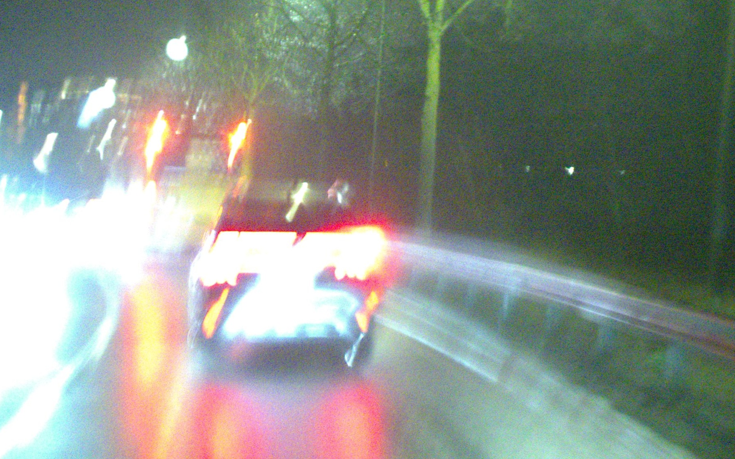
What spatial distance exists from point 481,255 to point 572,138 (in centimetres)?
433

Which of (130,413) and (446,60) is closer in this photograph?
(130,413)

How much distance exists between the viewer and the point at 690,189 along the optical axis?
42235mm

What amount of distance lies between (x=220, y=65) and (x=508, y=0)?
2547cm

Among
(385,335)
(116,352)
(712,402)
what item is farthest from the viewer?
(116,352)

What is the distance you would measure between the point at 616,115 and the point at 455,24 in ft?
47.2

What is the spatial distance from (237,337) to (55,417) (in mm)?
2862

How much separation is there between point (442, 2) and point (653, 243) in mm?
15326

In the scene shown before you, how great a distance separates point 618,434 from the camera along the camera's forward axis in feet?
29.4

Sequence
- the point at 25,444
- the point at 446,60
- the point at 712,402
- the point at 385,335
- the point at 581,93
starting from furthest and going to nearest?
the point at 581,93 > the point at 446,60 > the point at 385,335 > the point at 712,402 > the point at 25,444

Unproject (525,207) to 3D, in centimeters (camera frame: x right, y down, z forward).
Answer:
(482, -67, 4278)

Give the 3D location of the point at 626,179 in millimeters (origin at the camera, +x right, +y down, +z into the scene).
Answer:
(7126, -1361, 38562)

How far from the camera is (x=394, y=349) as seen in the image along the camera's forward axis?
1248 cm

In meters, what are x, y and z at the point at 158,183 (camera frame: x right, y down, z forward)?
(-4.80, -1.05, 32.10)

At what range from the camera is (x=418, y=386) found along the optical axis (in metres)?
12.0

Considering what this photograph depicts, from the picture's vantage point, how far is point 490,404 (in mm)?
10273

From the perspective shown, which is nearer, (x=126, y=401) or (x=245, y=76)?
(x=126, y=401)

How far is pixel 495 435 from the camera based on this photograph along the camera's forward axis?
29.9 feet

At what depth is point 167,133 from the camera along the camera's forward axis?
3216 centimetres

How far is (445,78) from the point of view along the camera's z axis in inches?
988

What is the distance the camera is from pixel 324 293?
1240cm

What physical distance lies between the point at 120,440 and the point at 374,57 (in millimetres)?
30087

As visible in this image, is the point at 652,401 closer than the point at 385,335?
Yes
